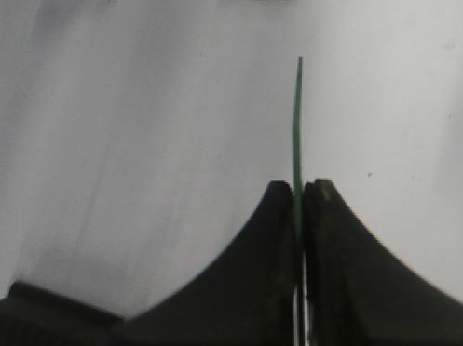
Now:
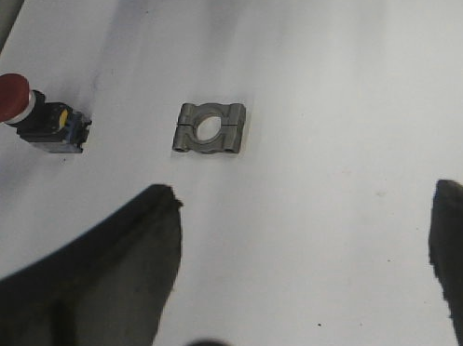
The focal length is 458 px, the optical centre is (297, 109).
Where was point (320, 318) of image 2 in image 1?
[371, 168]
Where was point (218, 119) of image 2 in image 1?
out of view
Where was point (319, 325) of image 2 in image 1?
[370, 174]
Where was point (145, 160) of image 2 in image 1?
[193, 2]
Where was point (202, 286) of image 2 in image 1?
[253, 129]
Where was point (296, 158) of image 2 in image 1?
[356, 6]
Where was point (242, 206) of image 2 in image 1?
[295, 55]
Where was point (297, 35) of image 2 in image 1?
out of view
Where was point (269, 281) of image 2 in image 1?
[321, 129]
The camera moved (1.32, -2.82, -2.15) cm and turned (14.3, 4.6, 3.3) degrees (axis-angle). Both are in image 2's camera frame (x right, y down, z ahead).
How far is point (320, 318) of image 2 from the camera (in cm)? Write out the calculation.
Match in image 1: (371, 168)
Lens distortion: small
Corrected for the turn = (371, 168) rotated by (-14.3, -4.6, -3.3) degrees = (344, 286)
Shift in y = 286 - 318 = -32 px
Pixels from centre = 286 - 109 = 177 px
Depth = (focal length * move down - pixels from centre * move ahead) / shift = (458 * (-2.82) - 177 * (-2.15)) / (-32) = (-1291.56 - (-380.55)) / (-32) = -911.01 / (-32) = 28.5 cm
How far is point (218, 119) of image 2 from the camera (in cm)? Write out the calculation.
Match in image 1: out of view, so can't triangulate
Depth by eye ≈ 35.6 cm
